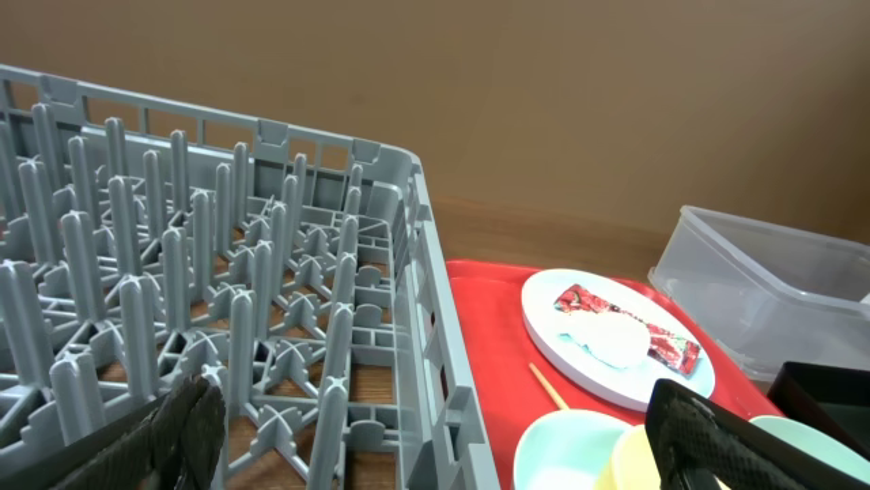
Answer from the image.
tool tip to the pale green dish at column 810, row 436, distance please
36.8 cm.
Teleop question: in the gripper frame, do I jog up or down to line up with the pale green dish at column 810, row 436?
Down.
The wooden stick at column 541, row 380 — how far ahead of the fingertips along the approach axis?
20.0 cm.
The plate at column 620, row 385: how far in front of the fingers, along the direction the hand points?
19.8 cm.
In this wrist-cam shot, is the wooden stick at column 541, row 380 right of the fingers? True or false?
True.
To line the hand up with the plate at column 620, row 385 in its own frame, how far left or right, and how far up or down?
14.9 cm right, 18.4 cm down.
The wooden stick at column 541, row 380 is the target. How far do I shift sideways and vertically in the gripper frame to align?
8.5 cm right, 18.0 cm down.
